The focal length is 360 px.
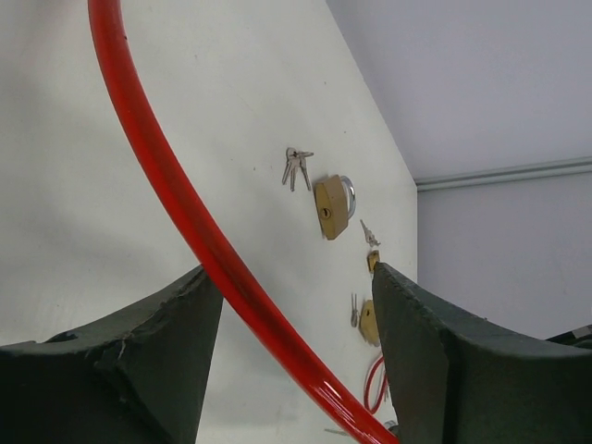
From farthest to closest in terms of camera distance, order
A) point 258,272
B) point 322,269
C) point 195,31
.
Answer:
point 322,269 > point 258,272 > point 195,31

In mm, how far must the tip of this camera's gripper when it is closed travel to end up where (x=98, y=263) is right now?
108

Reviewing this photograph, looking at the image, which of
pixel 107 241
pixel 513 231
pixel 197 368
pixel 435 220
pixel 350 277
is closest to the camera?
pixel 197 368

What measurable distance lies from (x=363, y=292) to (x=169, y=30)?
1.331 ft

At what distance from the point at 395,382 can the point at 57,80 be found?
7.82 inches

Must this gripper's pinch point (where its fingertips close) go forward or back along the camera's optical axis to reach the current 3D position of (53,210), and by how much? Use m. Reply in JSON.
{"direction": "forward", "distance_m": 0.018}

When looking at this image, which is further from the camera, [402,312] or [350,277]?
[350,277]

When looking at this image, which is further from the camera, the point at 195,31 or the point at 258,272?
the point at 258,272

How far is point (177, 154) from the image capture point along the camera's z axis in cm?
23.7

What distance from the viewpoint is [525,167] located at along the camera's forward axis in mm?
830

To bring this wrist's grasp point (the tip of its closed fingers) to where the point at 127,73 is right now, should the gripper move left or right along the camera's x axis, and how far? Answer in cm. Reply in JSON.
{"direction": "left", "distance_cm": 4.9}

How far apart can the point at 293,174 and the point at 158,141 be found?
10.78 inches

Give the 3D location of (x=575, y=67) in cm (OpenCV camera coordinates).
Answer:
(44.4, -25.0, 57.0)

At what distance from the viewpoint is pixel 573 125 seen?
2.270 ft

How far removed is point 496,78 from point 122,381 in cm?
71.1

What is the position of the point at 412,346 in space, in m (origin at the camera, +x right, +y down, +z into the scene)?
(0.031, 0.032, 0.096)

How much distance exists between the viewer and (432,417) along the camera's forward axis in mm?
81

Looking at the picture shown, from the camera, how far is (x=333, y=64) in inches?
19.22

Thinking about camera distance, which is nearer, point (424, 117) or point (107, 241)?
point (107, 241)

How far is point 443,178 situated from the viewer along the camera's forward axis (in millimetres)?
915

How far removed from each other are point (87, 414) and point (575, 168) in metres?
0.99

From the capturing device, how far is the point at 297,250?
14.32 inches

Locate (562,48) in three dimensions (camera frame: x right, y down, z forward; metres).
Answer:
(0.402, -0.267, 0.541)

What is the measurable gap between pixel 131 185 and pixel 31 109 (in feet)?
0.19

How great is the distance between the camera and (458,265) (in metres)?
0.85

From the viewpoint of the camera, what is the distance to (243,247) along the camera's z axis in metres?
0.29

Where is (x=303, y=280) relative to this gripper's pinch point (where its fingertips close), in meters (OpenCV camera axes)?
(0.007, 0.038, 0.221)
